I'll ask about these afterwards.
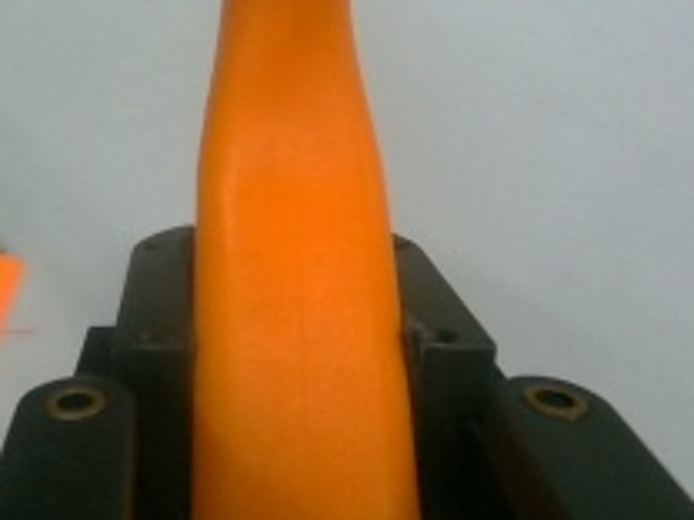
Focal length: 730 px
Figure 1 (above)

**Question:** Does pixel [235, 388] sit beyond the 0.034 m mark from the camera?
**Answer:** yes

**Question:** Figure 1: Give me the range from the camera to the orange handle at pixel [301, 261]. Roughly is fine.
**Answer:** Around 0.08 m.

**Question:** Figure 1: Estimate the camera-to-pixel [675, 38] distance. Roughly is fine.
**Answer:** Close to 0.26 m.

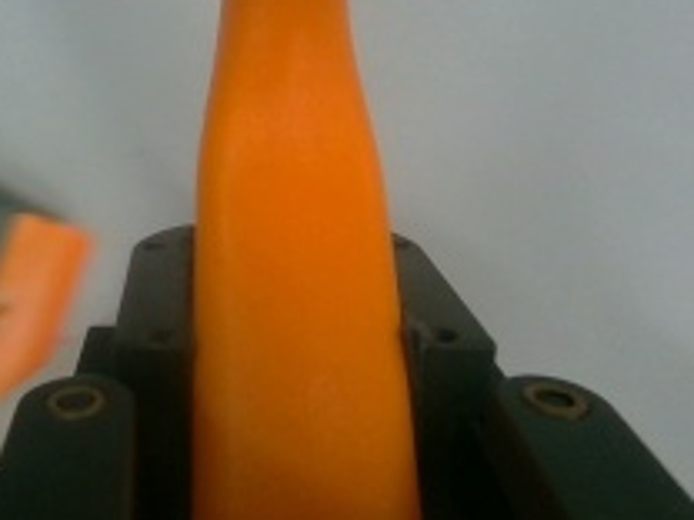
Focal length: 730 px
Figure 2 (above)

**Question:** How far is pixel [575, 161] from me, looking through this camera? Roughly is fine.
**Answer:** Estimated at 0.16 m.

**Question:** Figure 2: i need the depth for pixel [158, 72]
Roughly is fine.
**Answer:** The camera is 0.17 m from pixel [158, 72].

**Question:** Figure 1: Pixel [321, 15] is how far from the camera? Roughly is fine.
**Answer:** It's about 0.09 m away.

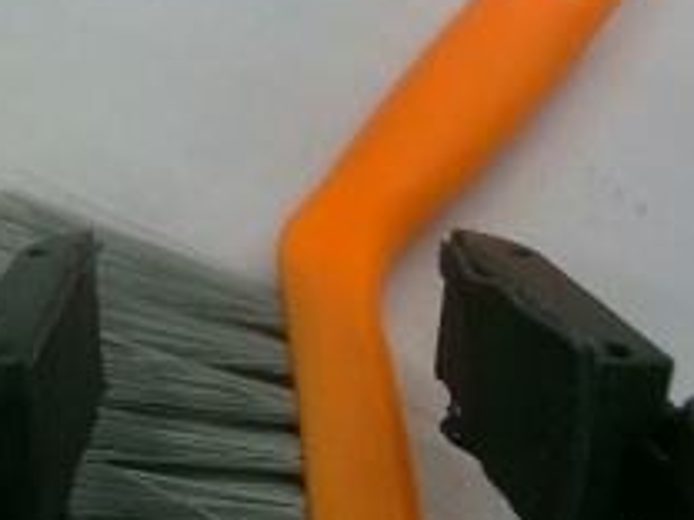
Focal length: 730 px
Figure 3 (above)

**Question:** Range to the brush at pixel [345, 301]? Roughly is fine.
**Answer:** Its depth is about 0.12 m.

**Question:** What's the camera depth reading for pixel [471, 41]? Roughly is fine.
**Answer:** It's roughly 0.14 m from the lens.

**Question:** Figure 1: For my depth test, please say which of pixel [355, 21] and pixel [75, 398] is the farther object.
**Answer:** I think pixel [355, 21].

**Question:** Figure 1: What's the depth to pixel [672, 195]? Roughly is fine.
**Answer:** Close to 0.23 m.

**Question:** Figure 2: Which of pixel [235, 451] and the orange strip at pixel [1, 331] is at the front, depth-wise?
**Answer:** The closer one is pixel [235, 451].

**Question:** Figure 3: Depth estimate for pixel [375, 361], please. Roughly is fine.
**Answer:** 0.11 m, roughly.

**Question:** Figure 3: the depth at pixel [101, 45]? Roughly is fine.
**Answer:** Around 0.17 m.

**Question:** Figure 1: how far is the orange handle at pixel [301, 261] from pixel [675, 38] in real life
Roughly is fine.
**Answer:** Somewhere around 0.22 m.

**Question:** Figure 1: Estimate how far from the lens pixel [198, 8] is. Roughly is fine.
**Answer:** 0.27 m.

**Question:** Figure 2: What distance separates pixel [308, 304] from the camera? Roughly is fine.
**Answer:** 0.08 m, roughly.

